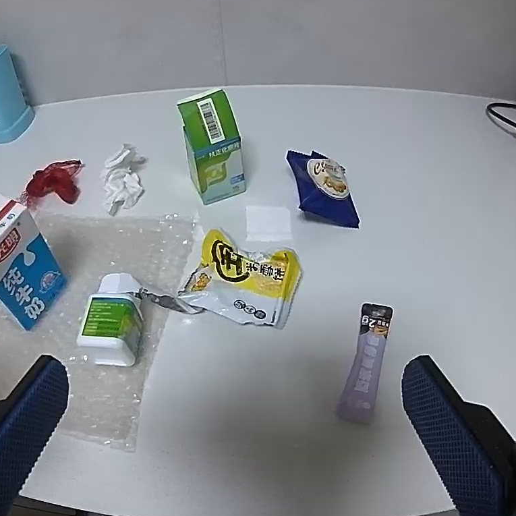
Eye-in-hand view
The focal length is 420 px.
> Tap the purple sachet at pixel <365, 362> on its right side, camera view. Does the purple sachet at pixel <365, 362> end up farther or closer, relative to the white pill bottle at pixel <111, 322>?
closer
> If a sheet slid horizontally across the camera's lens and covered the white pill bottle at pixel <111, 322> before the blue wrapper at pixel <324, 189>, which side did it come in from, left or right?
left
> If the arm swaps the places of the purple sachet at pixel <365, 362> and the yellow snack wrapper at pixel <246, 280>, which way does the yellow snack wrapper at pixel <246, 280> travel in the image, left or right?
right
